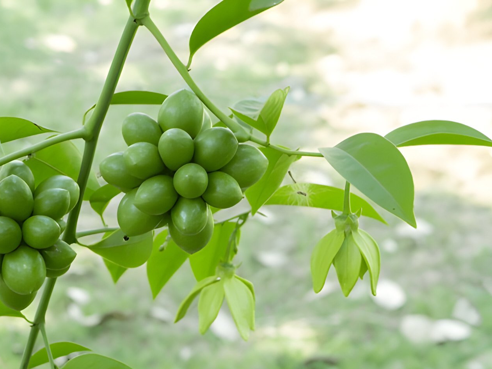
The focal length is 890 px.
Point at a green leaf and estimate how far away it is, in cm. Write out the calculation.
Pixel: (321, 199)
Endpoints: (274, 193), (384, 220)
Apparent size = √((384 − 274)² + (220 − 193)²) = 113 px
Physical size ≈ 8.3 cm
Depth = focal length × physical size ÷ apparent size = 890 × 8.3 ÷ 113 = 65.4 cm
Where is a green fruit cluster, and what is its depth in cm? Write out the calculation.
Pixel: (180, 171)
Endpoints: (117, 209), (257, 148)
Apparent size = √((257 − 117)² + (209 − 148)²) = 153 px
Physical size ≈ 8.7 cm
Depth = focal length × physical size ÷ apparent size = 890 × 8.7 ÷ 153 = 50.6 cm
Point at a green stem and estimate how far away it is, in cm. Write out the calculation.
Pixel: (206, 100)
Endpoints: (139, 20), (321, 157)
Apparent size = √((321 − 139)² + (157 − 20)²) = 228 px
Physical size ≈ 13.3 cm
Depth = focal length × physical size ÷ apparent size = 890 × 13.3 ÷ 228 = 51.9 cm
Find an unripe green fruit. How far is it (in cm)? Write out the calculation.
Pixel: (23, 270)
Endpoints: (21, 246), (25, 294)
Apparent size = √((25 − 21)² + (294 − 246)²) = 48 px
Physical size ≈ 2.8 cm
Depth = focal length × physical size ÷ apparent size = 890 × 2.8 ÷ 48 = 51.9 cm
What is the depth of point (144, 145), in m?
0.51
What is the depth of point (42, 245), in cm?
51.8
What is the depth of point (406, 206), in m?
0.48
